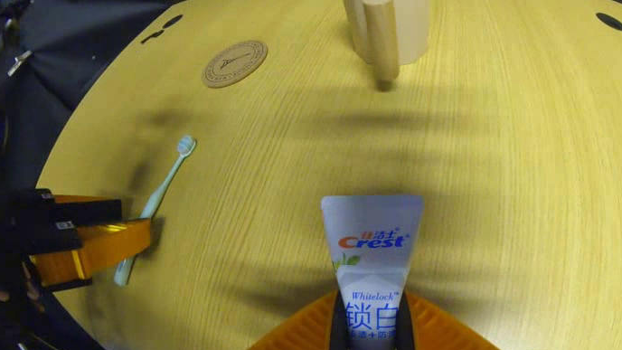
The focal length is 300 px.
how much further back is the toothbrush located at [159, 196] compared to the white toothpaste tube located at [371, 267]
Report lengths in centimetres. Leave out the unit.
14.8
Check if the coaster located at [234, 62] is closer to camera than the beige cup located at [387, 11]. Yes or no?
No.
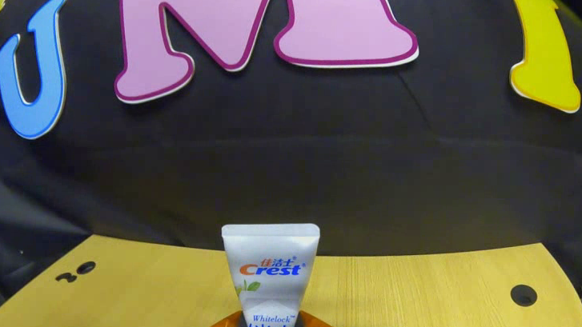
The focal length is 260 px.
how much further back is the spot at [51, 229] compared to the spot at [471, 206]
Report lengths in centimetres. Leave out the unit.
17.2
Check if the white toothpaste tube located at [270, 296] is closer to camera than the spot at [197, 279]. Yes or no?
Yes.
